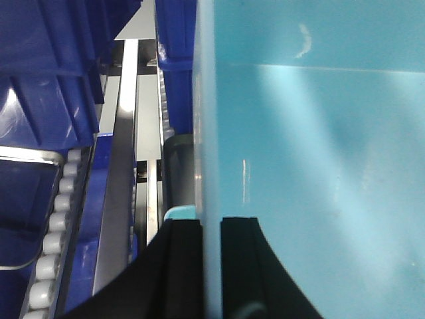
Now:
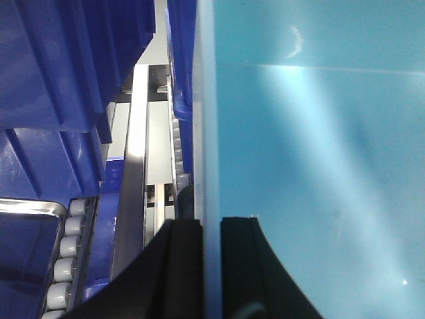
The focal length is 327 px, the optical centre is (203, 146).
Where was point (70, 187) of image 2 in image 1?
[67, 136]
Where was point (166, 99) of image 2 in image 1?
[155, 72]
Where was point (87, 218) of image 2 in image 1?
[83, 164]
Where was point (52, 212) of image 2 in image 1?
[51, 161]
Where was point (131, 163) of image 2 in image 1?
[122, 118]
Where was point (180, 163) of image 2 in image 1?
[167, 121]
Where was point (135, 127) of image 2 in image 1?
[125, 91]
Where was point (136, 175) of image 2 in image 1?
[127, 129]
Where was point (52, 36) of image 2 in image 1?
out of view
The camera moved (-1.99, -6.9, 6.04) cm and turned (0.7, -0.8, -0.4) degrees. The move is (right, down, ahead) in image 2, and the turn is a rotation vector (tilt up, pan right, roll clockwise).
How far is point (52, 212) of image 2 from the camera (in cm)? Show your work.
Same point in image 1: (51, 161)
Lens distortion: small
With the camera's turn undone = (51, 161) rotated by (-0.7, 0.8, 0.4) degrees = (56, 164)
Disparity in y = 164 − 212 = -48 px
Pixels from centre = 164 − 146 = 18 px
Depth = (focal length × move down − pixels from centre × move ahead) ÷ disparity = (327 × (-6.9) − 18 × 6.04) ÷ (-48) = (-2256.3 − 108.72) ÷ (-48) = -2365.02 ÷ (-48) = 49.3 cm
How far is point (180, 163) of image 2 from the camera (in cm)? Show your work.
Same point in image 1: (167, 121)
Lens distortion: small
With the camera's turn undone = (167, 121) rotated by (-0.7, 0.8, 0.4) degrees = (172, 125)
Disparity in y = 125 − 163 = -38 px
Pixels from centre = 125 − 146 = -21 px
Depth = (focal length × move down − pixels from centre × move ahead) ÷ disparity = (327 × (-6.9) − (-21) × 6.04) ÷ (-38) = (-2256.3 − (-126.84)) ÷ (-38) = -2129.46 ÷ (-38) = 56.0 cm
